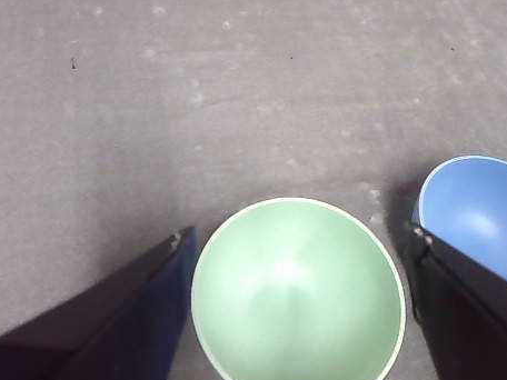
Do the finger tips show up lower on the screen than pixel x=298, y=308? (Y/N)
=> N
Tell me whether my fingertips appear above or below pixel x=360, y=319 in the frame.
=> above
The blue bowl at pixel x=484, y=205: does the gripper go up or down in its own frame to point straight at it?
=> down
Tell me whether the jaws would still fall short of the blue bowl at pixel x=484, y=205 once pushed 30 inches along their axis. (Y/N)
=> N
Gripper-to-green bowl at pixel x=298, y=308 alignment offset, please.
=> left: 0.1 inches, then down: 7.9 inches
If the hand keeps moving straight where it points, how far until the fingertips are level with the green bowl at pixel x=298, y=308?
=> 8.7 inches
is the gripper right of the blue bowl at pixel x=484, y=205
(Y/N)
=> N
